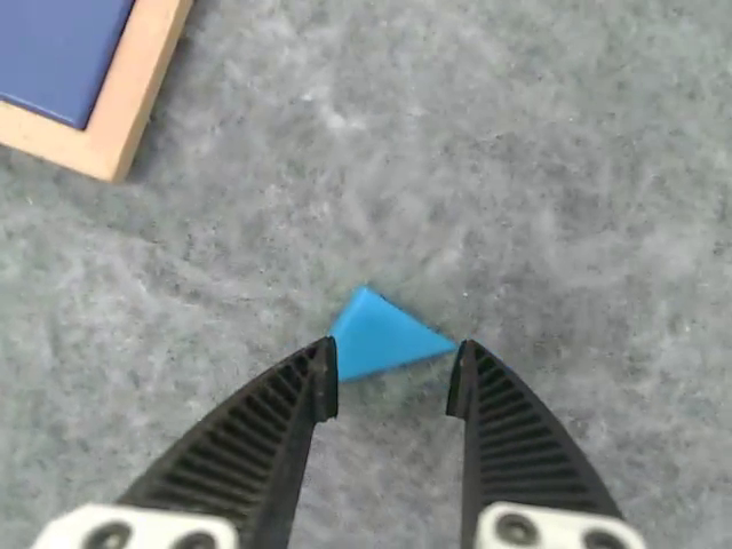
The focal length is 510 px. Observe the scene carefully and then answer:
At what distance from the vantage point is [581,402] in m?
0.168

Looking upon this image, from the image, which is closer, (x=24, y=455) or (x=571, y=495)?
(x=571, y=495)

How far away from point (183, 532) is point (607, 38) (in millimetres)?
179

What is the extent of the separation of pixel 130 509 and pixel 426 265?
103mm

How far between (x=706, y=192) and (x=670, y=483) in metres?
0.100

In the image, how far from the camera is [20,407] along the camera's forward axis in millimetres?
134

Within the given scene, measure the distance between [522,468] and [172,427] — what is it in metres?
0.098

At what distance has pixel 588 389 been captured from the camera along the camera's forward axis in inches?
6.62

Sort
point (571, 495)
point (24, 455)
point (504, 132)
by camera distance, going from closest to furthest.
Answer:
point (571, 495)
point (24, 455)
point (504, 132)

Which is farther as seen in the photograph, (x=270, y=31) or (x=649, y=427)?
(x=649, y=427)

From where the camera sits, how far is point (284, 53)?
145 mm

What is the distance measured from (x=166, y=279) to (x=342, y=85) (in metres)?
0.074

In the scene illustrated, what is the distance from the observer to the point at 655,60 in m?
0.171

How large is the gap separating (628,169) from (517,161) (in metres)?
0.039

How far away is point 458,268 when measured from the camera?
15.8cm

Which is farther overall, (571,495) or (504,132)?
(504,132)

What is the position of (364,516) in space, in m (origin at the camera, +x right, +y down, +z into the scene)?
(-0.004, 0.072, 0.154)

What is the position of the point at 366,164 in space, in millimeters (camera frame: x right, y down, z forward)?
(-4, -32, 151)

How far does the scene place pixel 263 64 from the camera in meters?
0.144

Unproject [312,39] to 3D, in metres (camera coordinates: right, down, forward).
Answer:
(-0.019, -0.067, 0.147)

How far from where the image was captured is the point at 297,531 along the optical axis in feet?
0.493

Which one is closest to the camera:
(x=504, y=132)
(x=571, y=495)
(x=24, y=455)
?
(x=571, y=495)

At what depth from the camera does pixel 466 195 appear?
15.7 cm
